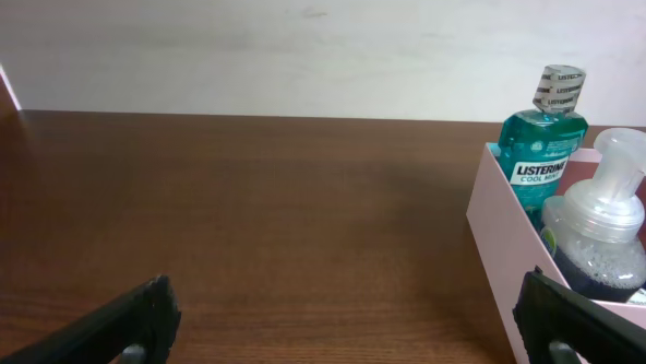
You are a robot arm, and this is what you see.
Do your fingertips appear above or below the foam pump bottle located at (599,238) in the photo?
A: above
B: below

B

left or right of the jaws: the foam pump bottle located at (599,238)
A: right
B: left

A

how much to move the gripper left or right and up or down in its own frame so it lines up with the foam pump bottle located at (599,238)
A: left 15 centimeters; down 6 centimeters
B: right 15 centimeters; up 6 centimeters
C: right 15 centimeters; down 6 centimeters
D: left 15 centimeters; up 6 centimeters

C

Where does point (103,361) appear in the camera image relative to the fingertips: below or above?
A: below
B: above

A

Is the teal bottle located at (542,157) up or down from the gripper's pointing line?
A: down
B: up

A

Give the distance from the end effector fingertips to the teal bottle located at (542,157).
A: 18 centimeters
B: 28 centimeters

B

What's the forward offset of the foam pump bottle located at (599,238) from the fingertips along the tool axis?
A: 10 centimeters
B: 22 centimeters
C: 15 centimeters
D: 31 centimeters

A

